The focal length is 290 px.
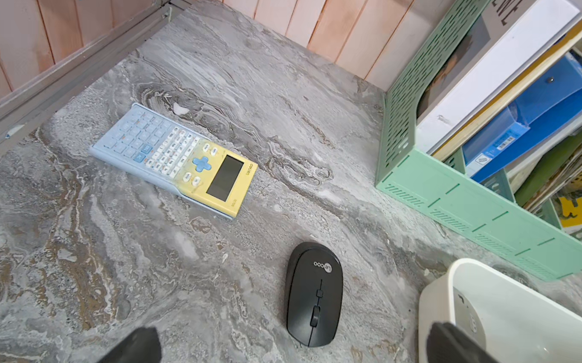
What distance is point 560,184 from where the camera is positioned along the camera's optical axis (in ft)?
1.239

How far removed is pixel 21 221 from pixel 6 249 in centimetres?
2.4

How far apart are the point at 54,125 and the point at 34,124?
22 millimetres

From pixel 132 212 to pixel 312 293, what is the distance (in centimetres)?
19.1

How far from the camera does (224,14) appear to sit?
0.538 meters

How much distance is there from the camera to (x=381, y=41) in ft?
1.773

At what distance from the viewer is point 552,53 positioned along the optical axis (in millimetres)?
288

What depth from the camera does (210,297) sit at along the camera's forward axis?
0.886 feet

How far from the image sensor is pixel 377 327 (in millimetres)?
312

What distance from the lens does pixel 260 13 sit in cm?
56.0

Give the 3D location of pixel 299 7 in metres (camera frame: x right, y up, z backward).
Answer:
(0.017, 0.310, -0.535)

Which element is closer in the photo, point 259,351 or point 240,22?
point 259,351

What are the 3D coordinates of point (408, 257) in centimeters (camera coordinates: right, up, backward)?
(15.4, -9.4, -37.8)

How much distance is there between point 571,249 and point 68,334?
1.926ft

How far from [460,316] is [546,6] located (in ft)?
0.976

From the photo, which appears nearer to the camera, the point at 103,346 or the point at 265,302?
the point at 103,346

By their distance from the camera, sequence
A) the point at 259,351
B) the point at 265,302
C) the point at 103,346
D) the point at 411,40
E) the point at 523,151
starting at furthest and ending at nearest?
the point at 411,40
the point at 523,151
the point at 265,302
the point at 259,351
the point at 103,346

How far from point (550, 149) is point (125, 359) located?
1.650ft

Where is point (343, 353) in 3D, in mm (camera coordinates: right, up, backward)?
(51, -157, -285)

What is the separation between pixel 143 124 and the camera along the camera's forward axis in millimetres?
324

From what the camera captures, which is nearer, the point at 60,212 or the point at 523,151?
the point at 60,212

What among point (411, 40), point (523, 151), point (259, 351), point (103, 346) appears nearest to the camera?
point (103, 346)

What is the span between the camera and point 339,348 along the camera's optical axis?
11.24 inches
